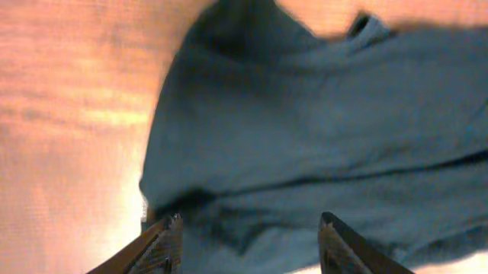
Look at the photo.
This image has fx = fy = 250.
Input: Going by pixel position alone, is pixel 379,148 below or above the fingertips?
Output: Above
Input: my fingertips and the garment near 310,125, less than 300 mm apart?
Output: Yes
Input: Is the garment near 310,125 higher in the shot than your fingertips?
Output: Yes
